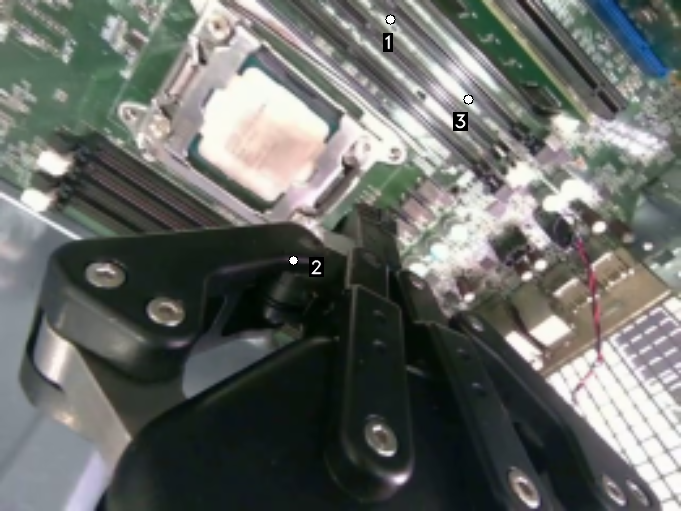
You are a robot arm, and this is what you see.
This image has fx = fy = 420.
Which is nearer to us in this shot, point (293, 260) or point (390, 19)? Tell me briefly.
Looking at point (293, 260) and point (390, 19), the camera sits closer to point (293, 260).
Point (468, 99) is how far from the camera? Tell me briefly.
Looking through the camera, point (468, 99) is about 16 centimetres away.
